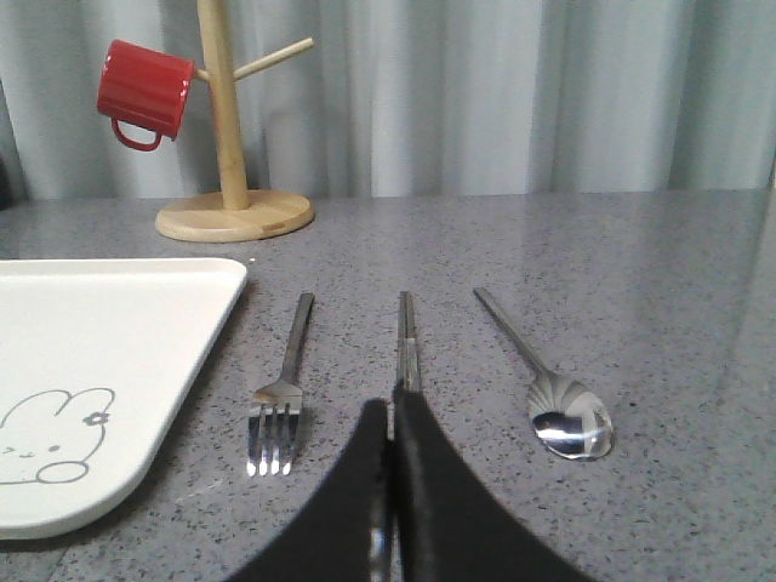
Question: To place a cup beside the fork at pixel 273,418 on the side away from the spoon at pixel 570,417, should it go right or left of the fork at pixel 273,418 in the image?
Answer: left

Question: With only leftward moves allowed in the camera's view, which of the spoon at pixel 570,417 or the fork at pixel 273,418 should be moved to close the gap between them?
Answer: the spoon

